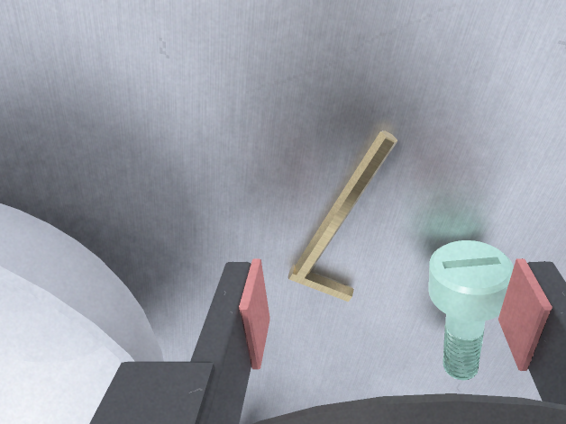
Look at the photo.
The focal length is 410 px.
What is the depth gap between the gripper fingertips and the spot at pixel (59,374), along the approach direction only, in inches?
0.5 in
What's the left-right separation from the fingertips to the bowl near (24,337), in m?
left: 0.120 m
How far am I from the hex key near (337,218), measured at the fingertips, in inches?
1.0 in
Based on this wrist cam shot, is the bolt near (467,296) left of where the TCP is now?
no
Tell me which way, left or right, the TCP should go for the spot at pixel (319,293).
left
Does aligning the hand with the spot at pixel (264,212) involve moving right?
no
